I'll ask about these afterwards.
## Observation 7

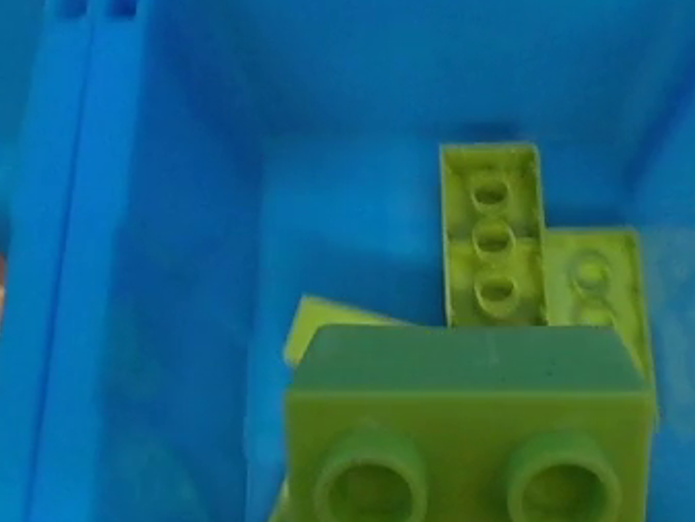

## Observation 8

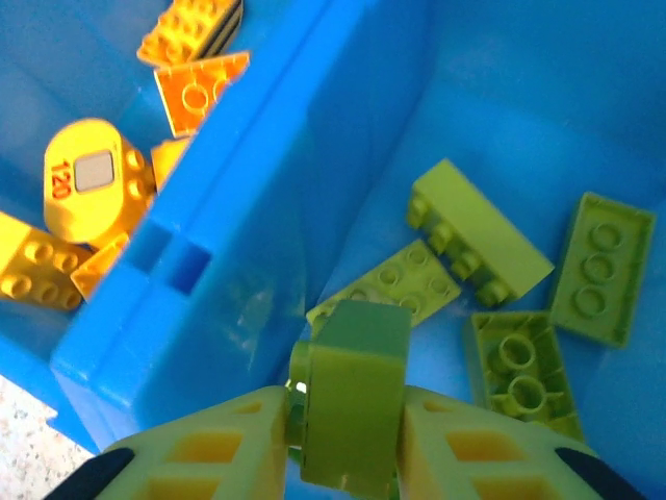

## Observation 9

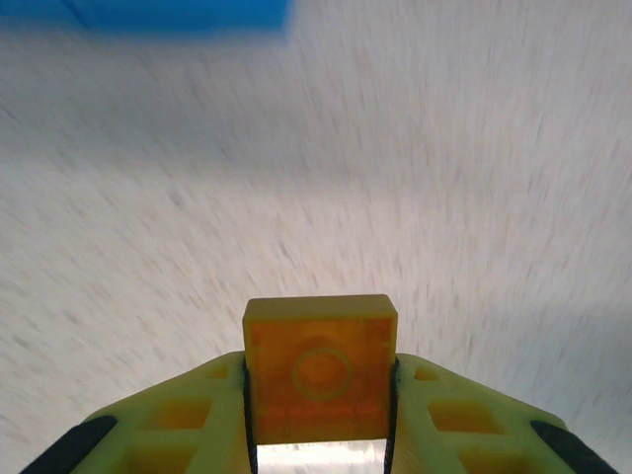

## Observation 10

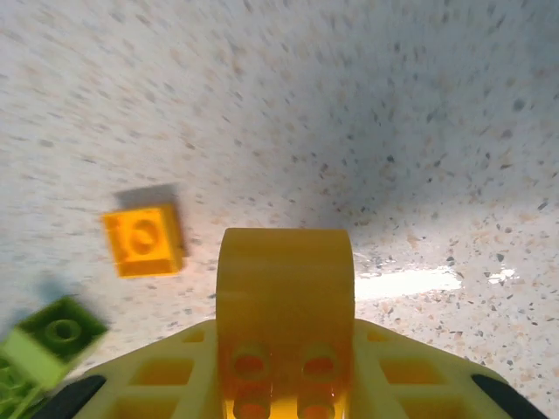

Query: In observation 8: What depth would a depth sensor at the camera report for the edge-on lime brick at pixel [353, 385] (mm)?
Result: 81 mm
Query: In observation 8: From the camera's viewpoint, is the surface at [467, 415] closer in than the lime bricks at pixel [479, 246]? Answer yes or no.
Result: Yes
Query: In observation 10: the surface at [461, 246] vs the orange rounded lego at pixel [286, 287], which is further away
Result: The surface at [461, 246]
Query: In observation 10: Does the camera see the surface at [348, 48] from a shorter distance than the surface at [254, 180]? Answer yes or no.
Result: Yes
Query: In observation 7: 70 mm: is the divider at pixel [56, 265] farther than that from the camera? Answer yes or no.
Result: Yes
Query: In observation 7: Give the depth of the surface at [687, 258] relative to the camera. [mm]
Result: 208 mm
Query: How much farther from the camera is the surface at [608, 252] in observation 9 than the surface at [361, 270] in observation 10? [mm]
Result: 158 mm
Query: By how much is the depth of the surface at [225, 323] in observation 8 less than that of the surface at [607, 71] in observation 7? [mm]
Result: 131 mm
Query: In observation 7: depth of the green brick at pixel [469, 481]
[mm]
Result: 71 mm
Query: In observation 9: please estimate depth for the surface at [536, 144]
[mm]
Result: 295 mm
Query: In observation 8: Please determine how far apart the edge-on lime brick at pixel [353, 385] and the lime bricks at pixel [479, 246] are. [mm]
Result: 106 mm
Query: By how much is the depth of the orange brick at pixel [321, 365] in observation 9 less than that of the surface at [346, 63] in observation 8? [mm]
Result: 30 mm
